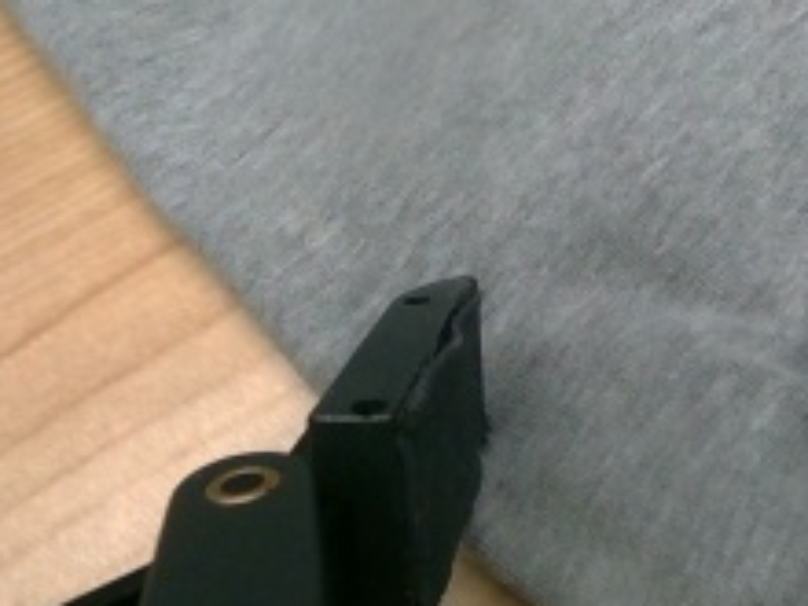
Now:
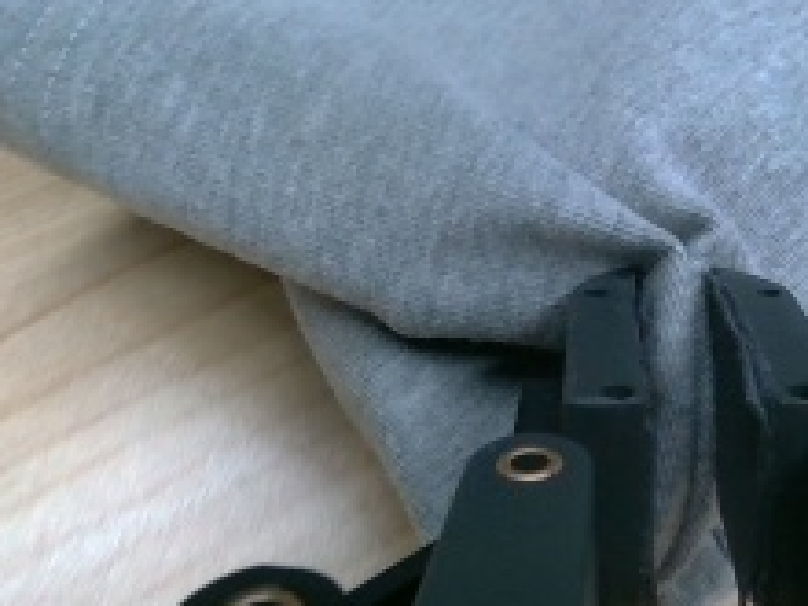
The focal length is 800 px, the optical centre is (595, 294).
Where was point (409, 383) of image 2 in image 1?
hidden
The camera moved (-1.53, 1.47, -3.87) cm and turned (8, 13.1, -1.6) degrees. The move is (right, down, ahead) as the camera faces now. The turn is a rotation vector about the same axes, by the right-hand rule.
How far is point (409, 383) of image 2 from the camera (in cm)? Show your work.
Same point in image 1: hidden, so can't triangulate
Depth by eye ~ 10.0 cm
